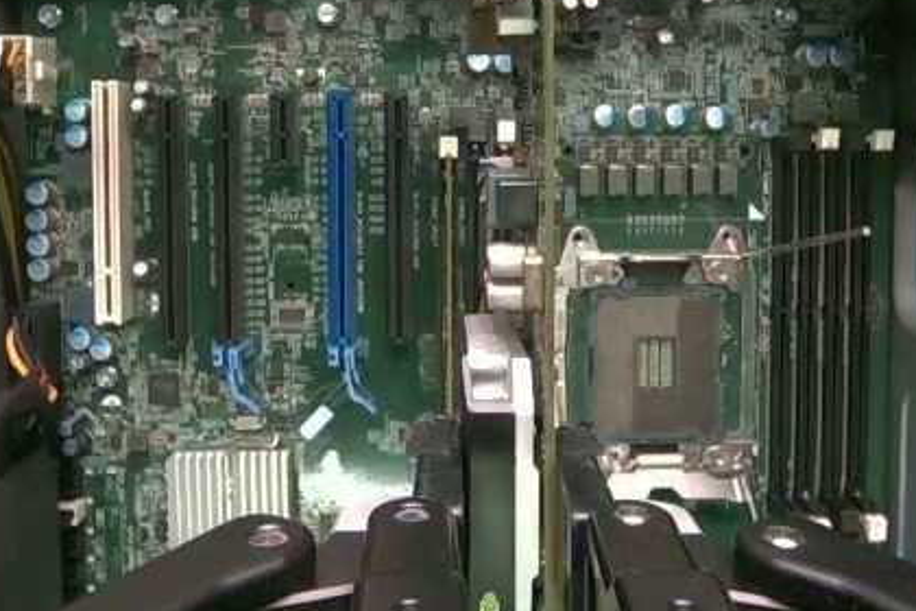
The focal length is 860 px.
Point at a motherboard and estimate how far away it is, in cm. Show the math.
Pixel: (280, 188)
Opposite edges: (37, 288), (886, 207)
Size in the image = √((886 − 37)² + (288 − 207)²) = 853 px
True size ≈ 31.6 cm
Distance from the camera = focal length × true size / size in the image = 860 × 31.6 / 853 = 31.9 cm
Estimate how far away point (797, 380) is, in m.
0.323
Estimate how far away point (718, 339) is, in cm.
32.0
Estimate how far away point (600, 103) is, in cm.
31.8
